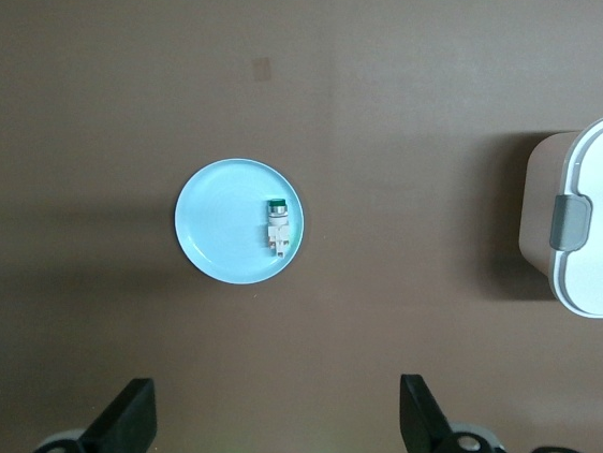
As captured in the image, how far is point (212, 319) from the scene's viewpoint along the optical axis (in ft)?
2.130

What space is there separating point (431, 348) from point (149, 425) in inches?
23.27

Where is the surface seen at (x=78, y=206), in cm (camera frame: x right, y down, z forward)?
(-32.6, -2.9, 60.9)

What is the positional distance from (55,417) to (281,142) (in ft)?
1.929

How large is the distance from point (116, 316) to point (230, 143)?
12.75 inches

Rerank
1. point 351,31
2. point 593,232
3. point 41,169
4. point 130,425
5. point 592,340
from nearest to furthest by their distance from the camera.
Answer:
1. point 130,425
2. point 593,232
3. point 351,31
4. point 41,169
5. point 592,340

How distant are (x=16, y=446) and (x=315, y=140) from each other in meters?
0.712

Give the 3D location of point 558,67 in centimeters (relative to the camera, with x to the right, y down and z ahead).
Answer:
(35.6, -22.1, 56.8)

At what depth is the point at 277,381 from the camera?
2.212 ft

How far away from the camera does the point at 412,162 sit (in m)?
0.597

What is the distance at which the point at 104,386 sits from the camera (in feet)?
2.219

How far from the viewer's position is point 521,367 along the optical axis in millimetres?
669

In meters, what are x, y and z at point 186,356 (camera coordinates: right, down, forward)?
(-0.184, 0.209, 0.664)

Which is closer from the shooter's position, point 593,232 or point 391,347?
point 593,232

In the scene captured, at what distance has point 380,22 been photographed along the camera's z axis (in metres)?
0.555

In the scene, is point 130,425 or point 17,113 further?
point 17,113

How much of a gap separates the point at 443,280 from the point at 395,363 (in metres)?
0.156

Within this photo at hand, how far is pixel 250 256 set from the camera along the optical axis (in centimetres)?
62.2

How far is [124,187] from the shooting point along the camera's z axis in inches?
23.72

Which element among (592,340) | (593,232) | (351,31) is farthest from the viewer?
(592,340)

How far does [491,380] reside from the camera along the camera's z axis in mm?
674

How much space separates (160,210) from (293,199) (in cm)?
19.6
